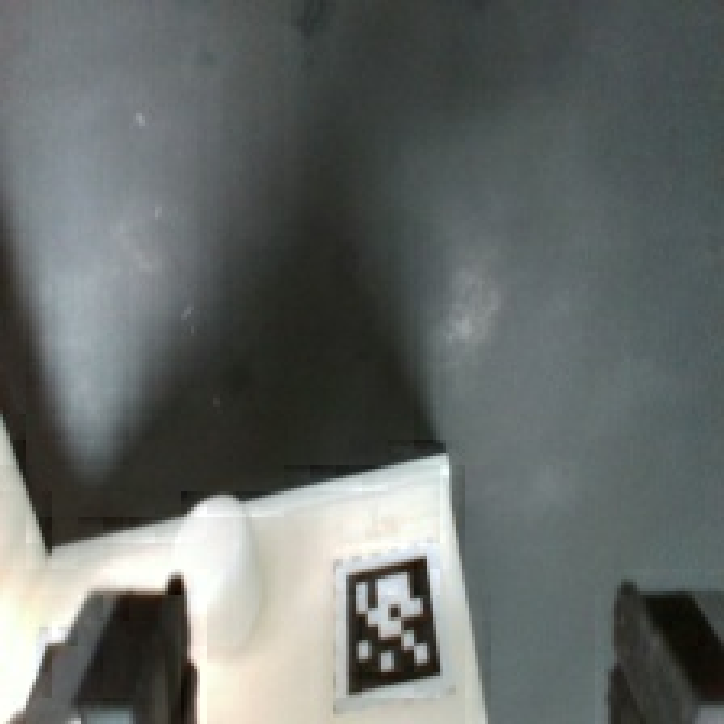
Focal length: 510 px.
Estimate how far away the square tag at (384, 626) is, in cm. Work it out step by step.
True span ≈ 2.3 cm
Opposite edges: (337, 630), (437, 622)
Span in the image = sqrt((437 - 337)^2 + (630 - 622)^2) = 100 px
Depth = focal length * true span / span in the image = 510 * 2.3 / 100 = 11.7 cm
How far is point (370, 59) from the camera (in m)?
0.112
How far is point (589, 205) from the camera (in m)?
0.124
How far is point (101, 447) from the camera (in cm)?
13.8
